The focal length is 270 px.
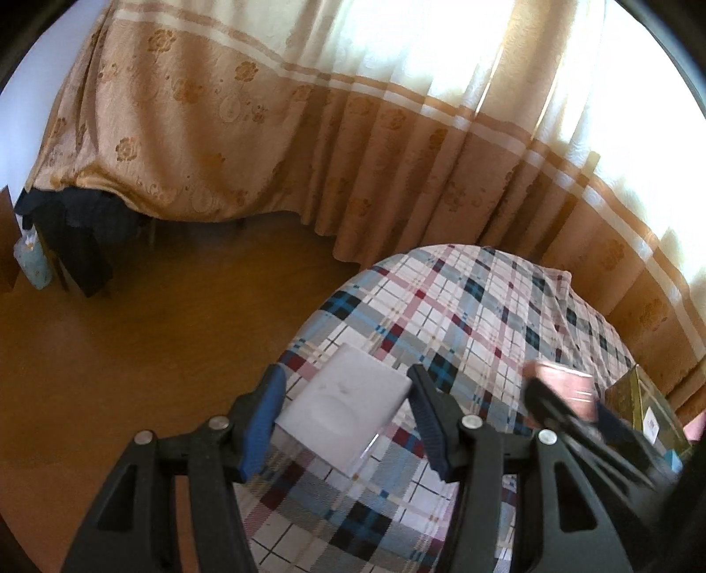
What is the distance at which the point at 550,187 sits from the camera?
1.396 ft

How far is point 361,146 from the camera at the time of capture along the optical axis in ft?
2.652

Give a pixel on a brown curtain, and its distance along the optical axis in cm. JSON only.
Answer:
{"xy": [309, 145], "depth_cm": 95.1}

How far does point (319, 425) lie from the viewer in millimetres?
90

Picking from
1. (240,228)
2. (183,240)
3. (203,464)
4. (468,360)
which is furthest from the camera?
(240,228)

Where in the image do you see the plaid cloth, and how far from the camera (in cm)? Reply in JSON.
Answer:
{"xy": [476, 317], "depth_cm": 20.7}

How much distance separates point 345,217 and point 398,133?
0.374 m

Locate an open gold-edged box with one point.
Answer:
(640,405)

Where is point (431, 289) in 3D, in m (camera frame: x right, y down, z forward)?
(0.069, -0.010, 0.210)

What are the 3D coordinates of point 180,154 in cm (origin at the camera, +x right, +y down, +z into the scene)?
(-49.2, -44.1, 60.5)

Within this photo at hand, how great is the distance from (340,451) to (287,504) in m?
0.040

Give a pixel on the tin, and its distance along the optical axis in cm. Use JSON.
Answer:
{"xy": [560, 383], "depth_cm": 11.5}

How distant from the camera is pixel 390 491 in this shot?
10.3 centimetres

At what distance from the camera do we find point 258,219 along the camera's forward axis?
1.218 metres

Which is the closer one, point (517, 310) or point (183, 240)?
point (517, 310)

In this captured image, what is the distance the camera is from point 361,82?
2.272 ft

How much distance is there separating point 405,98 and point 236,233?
895 millimetres

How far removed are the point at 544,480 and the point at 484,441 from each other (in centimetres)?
2.4

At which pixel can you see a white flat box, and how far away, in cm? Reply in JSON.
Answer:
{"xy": [348, 407], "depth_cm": 9.5}

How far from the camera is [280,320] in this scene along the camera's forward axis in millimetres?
903

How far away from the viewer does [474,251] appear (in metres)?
0.279

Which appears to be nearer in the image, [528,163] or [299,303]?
[528,163]
